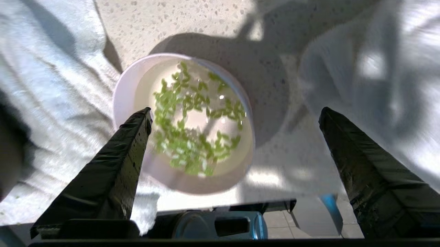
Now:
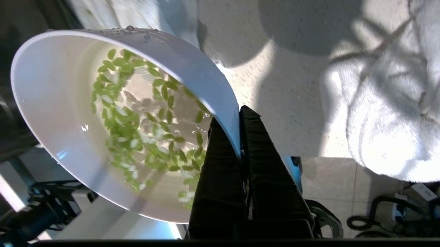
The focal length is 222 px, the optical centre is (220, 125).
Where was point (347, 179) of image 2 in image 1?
hidden
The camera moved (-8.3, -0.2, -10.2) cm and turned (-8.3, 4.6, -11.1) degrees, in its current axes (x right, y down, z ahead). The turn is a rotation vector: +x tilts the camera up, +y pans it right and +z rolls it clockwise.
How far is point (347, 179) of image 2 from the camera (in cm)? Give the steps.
Same point in image 1: hidden, so can't triangulate
Estimated depth: about 141.8 cm
